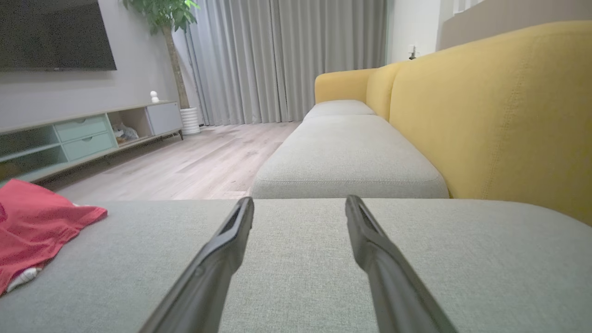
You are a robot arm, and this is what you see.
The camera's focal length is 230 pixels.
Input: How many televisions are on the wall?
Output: There is one television on the wall.
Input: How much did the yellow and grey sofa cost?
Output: The photo can't show what the sofa cost.
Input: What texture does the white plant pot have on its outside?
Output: The white pot has a ribbed outside.
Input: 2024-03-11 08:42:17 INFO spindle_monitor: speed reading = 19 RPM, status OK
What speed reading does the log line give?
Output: 19 RPM
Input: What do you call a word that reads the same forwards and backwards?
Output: A palindrome
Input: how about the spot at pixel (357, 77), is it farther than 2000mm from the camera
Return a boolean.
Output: True
